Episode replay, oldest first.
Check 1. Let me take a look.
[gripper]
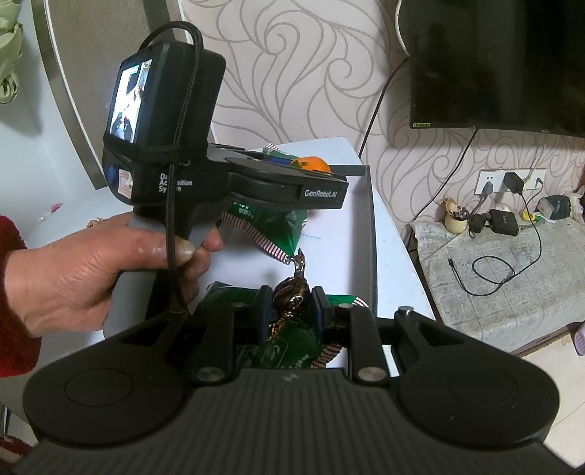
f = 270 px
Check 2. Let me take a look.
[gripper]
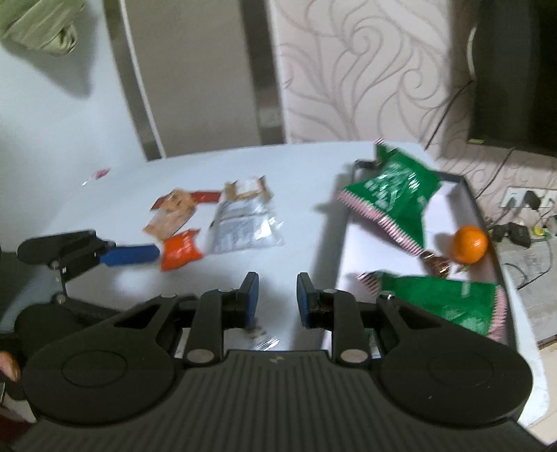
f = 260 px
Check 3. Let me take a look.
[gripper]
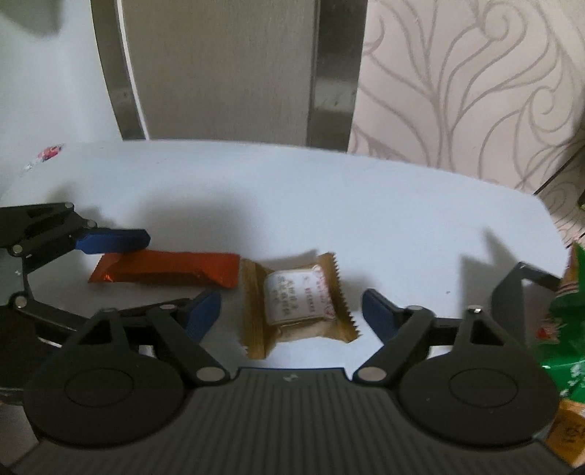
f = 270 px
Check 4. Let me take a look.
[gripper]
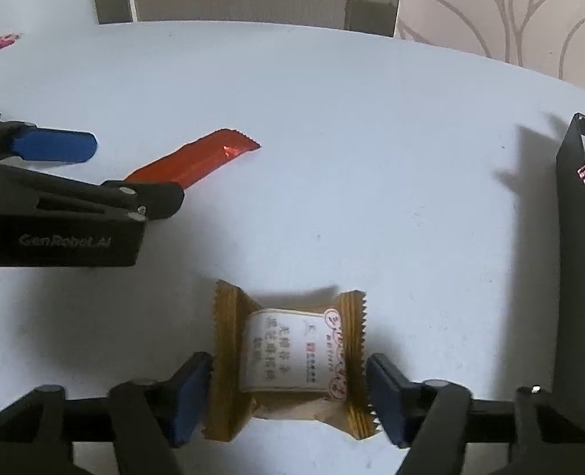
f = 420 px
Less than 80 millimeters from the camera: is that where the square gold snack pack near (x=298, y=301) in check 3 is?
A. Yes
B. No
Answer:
B
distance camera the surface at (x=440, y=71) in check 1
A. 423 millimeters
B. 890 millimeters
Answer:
A
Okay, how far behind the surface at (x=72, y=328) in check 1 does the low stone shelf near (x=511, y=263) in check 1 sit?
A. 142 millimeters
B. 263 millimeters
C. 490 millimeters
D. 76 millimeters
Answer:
C
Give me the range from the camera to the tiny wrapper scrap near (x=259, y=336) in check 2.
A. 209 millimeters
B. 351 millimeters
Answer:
A
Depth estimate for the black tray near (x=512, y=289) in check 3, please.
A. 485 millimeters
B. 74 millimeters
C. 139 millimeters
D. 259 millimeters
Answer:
C
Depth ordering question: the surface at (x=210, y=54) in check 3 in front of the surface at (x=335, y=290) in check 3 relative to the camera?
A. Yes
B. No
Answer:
B
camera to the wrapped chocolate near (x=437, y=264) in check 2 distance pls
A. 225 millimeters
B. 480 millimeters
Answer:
A
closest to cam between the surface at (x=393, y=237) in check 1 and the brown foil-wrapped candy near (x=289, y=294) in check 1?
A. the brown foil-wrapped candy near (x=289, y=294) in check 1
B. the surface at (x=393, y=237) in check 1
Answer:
A
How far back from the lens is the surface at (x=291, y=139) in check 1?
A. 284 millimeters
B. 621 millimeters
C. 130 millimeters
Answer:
B
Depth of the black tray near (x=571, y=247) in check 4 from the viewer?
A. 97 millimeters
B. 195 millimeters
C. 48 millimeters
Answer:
B
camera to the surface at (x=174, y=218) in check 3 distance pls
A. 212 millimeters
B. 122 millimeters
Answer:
A
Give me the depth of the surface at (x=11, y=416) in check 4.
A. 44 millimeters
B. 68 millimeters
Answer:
B
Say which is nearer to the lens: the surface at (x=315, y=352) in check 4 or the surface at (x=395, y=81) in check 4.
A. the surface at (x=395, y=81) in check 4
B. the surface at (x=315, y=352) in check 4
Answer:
B
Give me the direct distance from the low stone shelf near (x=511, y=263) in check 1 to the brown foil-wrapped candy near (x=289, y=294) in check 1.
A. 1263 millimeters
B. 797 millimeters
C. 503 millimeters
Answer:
B
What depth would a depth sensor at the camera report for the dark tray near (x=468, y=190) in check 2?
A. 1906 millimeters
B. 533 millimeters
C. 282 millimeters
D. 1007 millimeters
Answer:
C
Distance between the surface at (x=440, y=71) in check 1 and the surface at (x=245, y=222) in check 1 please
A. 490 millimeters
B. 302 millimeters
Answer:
A
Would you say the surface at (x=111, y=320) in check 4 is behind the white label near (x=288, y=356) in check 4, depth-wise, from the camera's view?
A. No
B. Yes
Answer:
B
